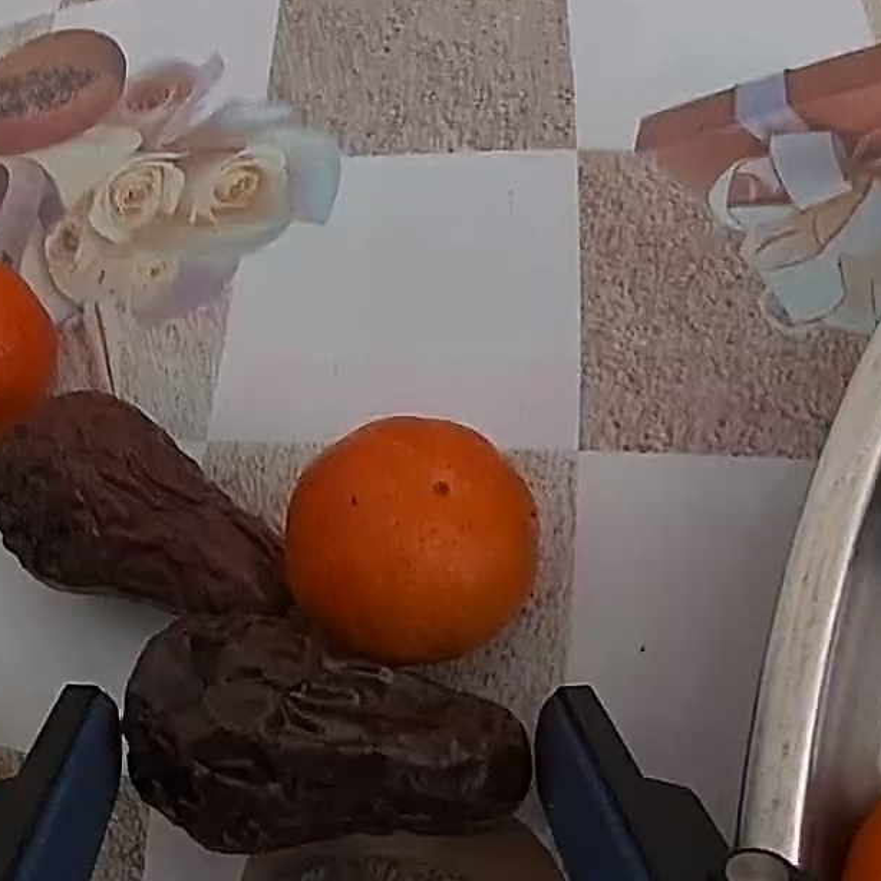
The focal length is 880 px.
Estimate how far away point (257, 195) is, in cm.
17.2
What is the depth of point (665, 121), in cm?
15.0
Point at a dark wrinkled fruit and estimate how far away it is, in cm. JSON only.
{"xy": [264, 738], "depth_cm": 10.3}
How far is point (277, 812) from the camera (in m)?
0.105
